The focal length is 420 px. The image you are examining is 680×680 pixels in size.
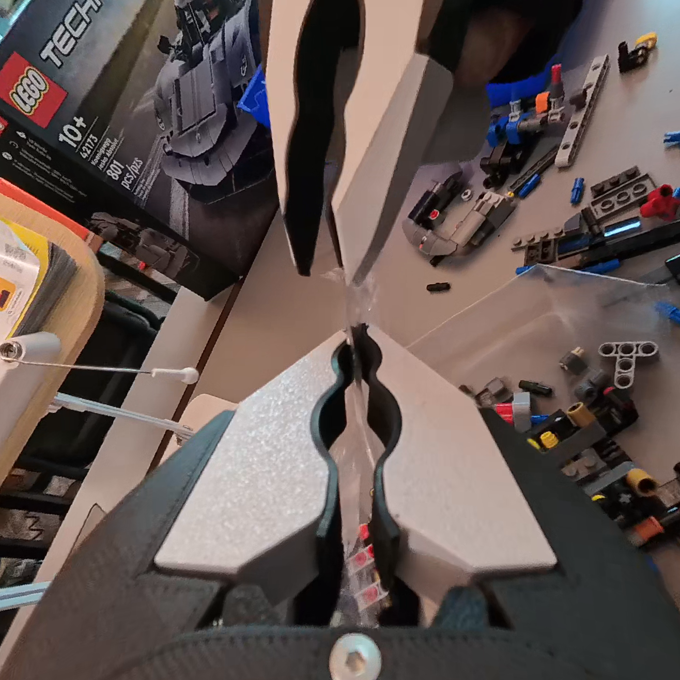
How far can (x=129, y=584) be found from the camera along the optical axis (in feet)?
0.196

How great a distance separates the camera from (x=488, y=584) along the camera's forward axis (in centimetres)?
5.8

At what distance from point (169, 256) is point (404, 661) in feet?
1.614

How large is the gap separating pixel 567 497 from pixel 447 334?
0.204 m

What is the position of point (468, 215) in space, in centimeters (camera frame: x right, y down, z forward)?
(8.7, -8.2, 28.5)

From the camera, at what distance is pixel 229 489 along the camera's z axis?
0.245 ft

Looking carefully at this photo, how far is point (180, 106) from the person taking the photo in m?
0.450

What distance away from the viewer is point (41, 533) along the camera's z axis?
186.9cm

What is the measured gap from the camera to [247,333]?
1.445 feet

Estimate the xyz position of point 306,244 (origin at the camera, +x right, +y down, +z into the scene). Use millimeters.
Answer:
(-12, -34, 155)

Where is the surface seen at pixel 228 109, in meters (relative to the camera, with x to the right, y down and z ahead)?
(-0.121, -0.249, 0.486)

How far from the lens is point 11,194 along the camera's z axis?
53.27 inches

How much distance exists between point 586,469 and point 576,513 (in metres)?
0.112

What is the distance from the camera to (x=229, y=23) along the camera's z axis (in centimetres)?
48.0

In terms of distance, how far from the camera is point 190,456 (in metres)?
0.083
